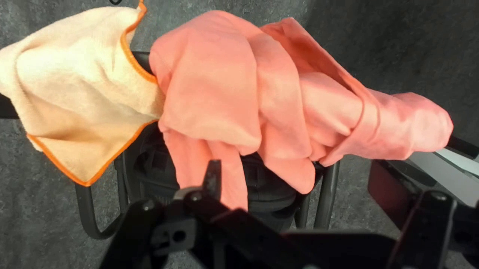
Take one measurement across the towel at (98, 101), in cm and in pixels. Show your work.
Real size ~ 16.2 cm
Edge pixels: (58, 21), (123, 149)
Size in the image = sqrt((123 - 58)**2 + (149 - 21)**2) = 144 px
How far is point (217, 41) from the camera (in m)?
0.231
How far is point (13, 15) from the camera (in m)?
1.174
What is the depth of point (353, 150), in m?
0.301
